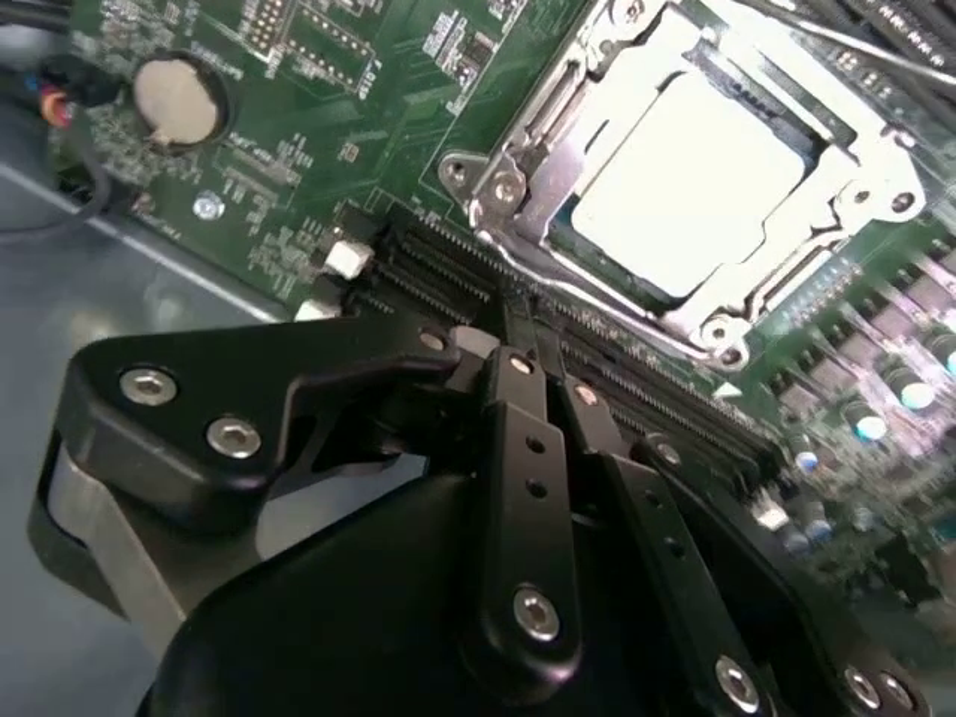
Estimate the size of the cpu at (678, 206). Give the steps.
True size ≈ 4.3 cm
Edge pixels: (630, 269), (752, 114)
Apparent size = √((752 - 630)² + (269 - 114)²) = 197 px
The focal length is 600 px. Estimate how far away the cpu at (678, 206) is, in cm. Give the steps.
Distance from the camera = focal length · true size / apparent size = 600 · 4.3 / 197 = 13.1 cm
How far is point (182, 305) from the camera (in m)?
0.159
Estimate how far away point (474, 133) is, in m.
0.145
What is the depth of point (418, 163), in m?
0.150
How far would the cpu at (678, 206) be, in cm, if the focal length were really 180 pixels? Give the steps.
Distance from the camera = focal length · true size / apparent size = 180 · 4.3 / 197 = 3.9 cm
